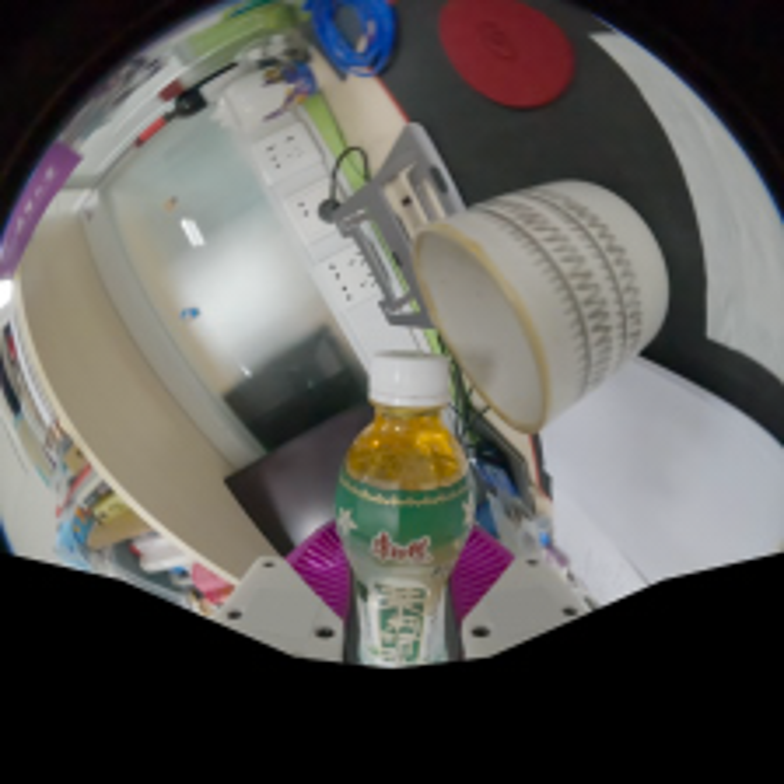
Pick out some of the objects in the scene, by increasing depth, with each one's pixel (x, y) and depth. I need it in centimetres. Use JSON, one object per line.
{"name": "white ceramic cup", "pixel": [540, 295], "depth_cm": 6.9}
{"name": "gray plastic stand", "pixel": [414, 159], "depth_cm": 20.0}
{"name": "white paper", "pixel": [596, 561], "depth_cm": 27.7}
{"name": "white power strip", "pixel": [295, 169], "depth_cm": 33.4}
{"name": "black power plug", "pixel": [327, 211], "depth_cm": 35.8}

